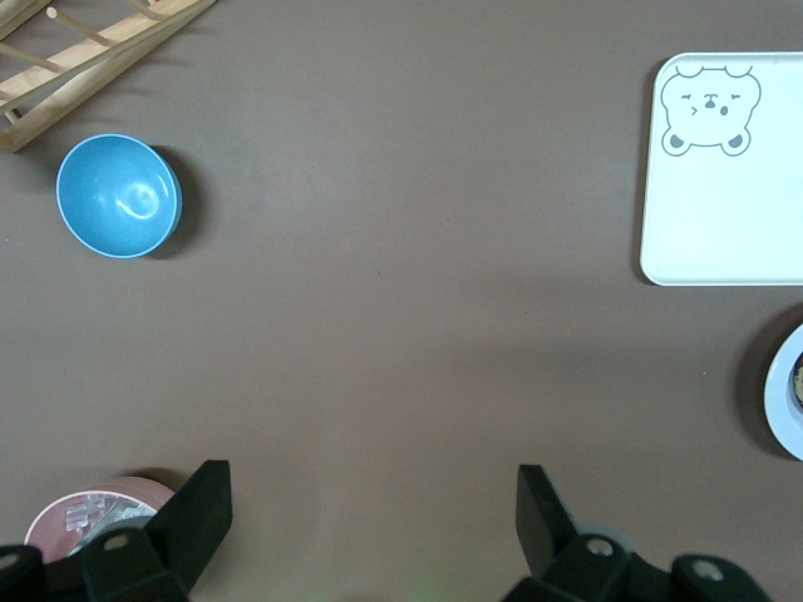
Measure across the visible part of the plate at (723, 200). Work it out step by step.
Physical size ≈ 26.8 cm
Opposite edges: (722, 54), (722, 284)
Apparent size = 284 - 54 = 230 px
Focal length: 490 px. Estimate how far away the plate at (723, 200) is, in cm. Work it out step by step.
Depth = focal length × physical size / apparent size = 490 × 26.8 / 230 = 57.1 cm
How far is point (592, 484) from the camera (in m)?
0.648
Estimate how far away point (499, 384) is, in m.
0.624
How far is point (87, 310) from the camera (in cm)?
60.8
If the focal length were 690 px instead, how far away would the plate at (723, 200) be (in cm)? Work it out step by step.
Depth = focal length × physical size / apparent size = 690 × 26.8 / 230 = 80.4 cm
